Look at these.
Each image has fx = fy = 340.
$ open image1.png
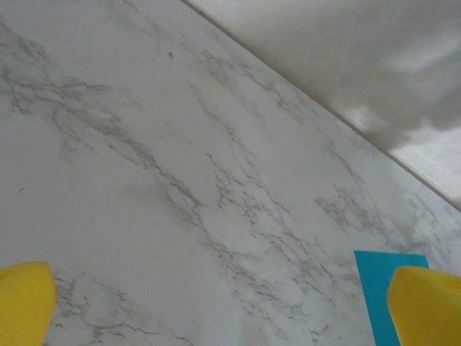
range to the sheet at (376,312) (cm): 39
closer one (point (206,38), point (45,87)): point (45,87)
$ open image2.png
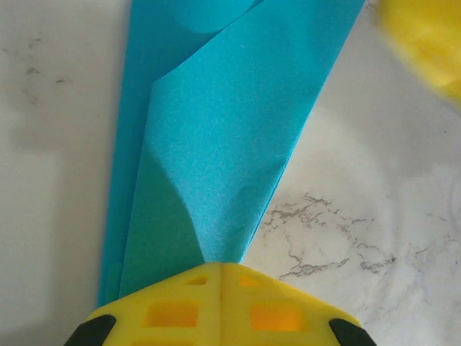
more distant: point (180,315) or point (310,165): point (310,165)
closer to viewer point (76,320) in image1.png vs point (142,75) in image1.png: point (76,320) in image1.png
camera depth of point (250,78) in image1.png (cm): 41
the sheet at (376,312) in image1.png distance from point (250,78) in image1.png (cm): 32
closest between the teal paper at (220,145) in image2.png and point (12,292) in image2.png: point (12,292) in image2.png
